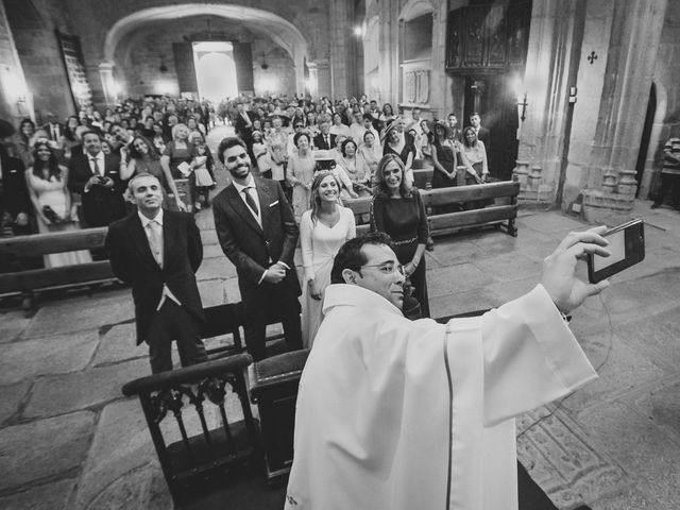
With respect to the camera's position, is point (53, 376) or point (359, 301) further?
point (53, 376)

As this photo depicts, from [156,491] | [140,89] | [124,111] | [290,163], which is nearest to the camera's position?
[156,491]

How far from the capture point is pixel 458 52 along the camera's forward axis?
35.7 ft

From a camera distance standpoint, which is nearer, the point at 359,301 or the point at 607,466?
the point at 359,301

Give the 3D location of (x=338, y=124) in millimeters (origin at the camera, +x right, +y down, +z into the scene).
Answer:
(-40, -3246, 10062)

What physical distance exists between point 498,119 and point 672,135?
376 cm

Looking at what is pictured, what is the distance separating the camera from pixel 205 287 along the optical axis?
516cm

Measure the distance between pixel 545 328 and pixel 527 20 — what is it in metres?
10.2

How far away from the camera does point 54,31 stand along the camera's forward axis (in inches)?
629

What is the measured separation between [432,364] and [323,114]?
1170cm

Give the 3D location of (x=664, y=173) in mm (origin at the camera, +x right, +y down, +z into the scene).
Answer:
(5783, -1448, 7188)

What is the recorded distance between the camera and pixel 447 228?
21.4 feet

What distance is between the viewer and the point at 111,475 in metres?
2.59

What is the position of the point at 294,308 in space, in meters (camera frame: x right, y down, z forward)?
(-0.38, 0.46, 3.43)

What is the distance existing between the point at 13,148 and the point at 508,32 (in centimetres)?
1013

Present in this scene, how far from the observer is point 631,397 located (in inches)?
119

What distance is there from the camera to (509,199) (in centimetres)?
729

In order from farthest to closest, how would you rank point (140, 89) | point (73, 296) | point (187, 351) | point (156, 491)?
point (140, 89), point (73, 296), point (187, 351), point (156, 491)

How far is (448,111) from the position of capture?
1180cm

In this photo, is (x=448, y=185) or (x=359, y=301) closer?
(x=359, y=301)

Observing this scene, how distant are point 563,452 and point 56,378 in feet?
13.3

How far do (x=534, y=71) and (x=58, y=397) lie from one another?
8.54m

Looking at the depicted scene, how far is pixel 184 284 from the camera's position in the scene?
2.92 m
